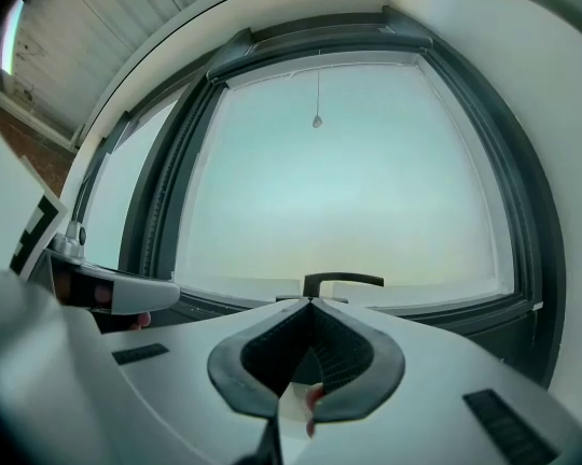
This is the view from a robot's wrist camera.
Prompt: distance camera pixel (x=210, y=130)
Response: About 48.3 cm from the camera.

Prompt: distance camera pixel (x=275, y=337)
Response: About 7.5 cm from the camera.

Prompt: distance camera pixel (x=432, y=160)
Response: About 25.2 cm from the camera.

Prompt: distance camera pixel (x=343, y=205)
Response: About 29.6 cm from the camera.

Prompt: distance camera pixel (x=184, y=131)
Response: About 41.1 cm from the camera.

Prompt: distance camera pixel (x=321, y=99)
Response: About 37.4 cm from the camera.

